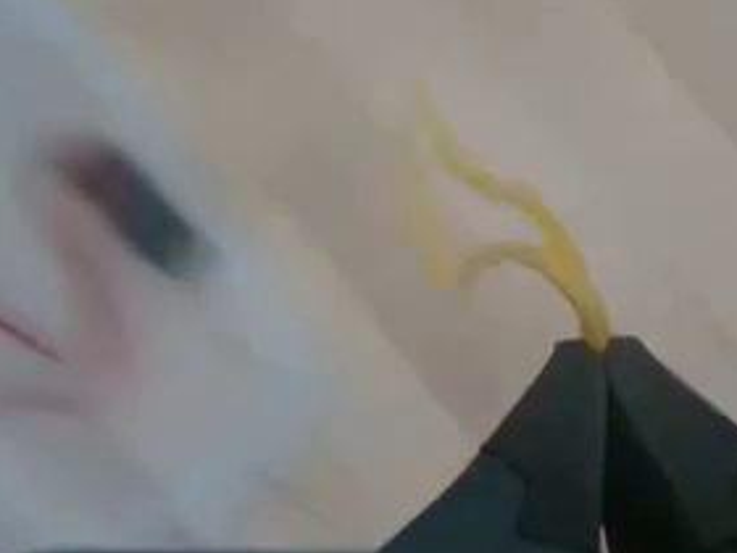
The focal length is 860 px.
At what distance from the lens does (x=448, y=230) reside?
0.31m

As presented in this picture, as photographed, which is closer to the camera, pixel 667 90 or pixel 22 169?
pixel 667 90

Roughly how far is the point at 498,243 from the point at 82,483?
0.17m

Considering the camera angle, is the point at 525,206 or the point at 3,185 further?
the point at 3,185

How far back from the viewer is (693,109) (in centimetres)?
30.0

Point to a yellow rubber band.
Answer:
(501, 235)

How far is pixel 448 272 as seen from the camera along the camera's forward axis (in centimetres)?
30.6

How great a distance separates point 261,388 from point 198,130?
0.316 ft

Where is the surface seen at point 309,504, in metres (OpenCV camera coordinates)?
(-0.019, 0.079, 0.304)

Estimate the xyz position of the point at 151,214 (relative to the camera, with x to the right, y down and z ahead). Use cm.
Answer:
(-7.6, -2.2, 32.0)

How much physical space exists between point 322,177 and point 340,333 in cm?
5.6

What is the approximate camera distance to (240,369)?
0.31 meters

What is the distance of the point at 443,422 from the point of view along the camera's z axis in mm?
301

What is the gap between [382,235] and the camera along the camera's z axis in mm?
310

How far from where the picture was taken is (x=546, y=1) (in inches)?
12.25

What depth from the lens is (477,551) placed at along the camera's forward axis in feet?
0.20

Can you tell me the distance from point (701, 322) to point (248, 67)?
189 mm

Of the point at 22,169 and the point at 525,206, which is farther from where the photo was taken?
the point at 22,169
